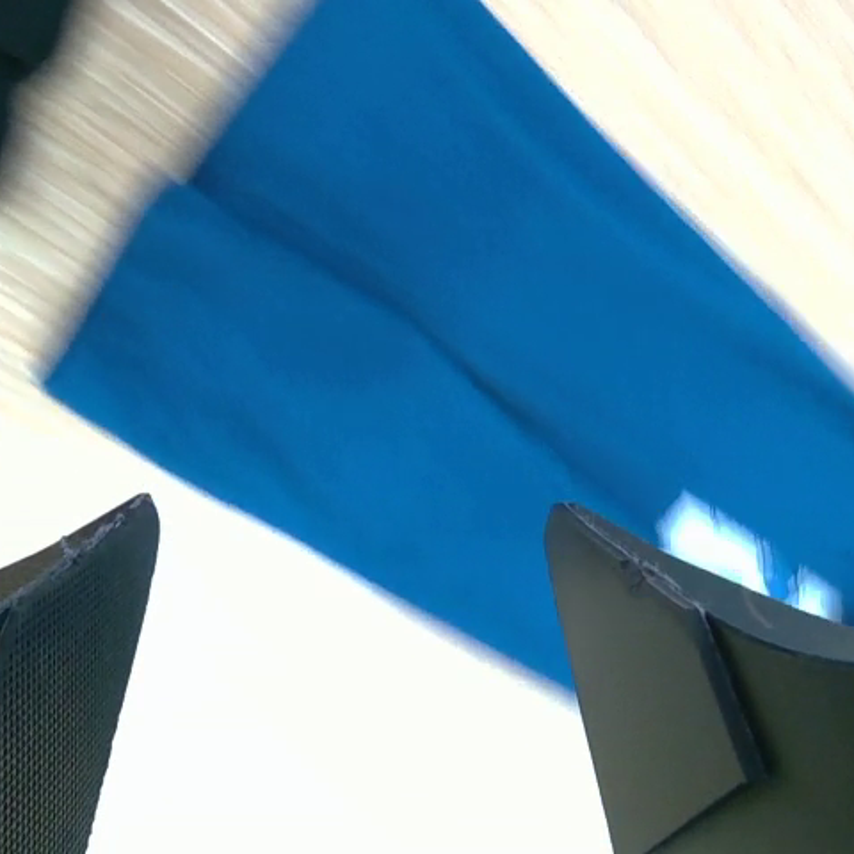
Approach-axis distance from fingertips to the navy cloth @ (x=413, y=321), please.
12.7 centimetres

